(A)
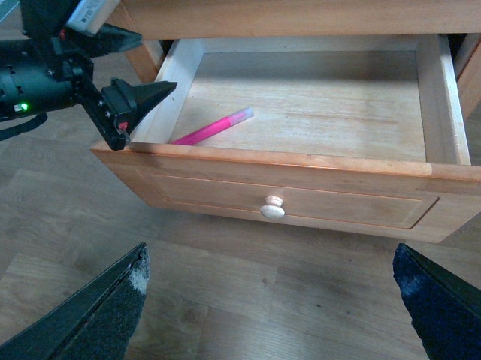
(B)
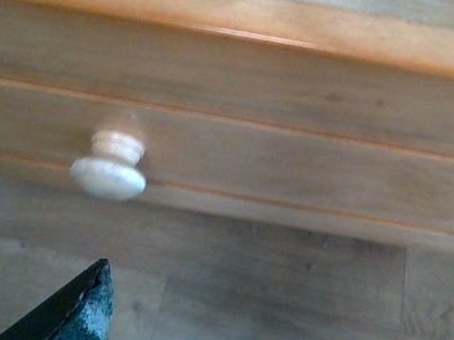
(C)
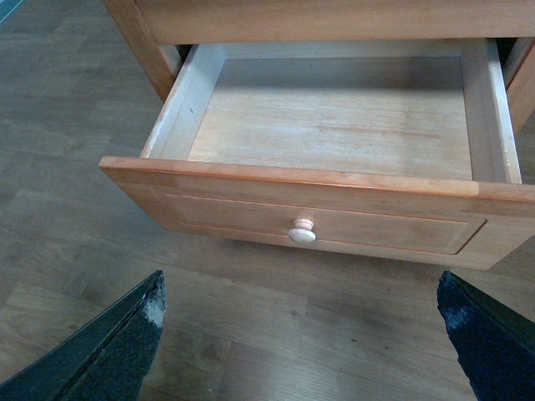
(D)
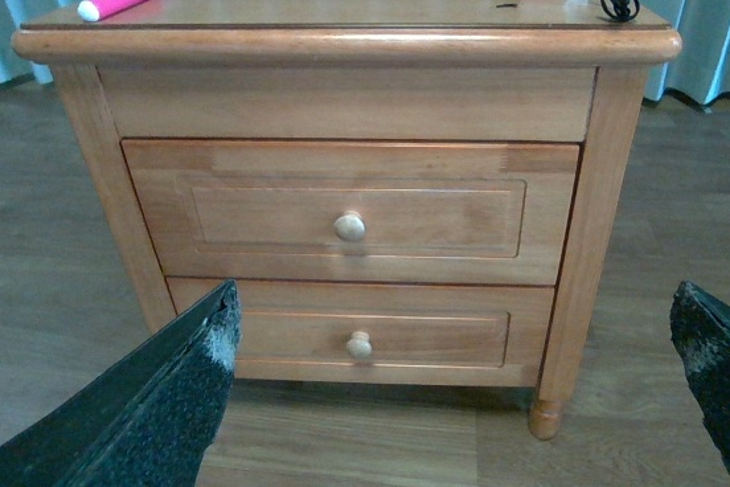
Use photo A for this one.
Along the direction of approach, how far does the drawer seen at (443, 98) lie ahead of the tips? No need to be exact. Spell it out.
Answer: Twenty-three centimetres.
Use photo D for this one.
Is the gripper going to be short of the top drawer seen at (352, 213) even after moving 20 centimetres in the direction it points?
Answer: Yes.
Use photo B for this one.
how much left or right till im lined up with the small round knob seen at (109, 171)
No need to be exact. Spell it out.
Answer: Left by six centimetres.
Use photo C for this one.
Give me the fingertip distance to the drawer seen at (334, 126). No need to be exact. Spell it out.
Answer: Thirty-four centimetres.
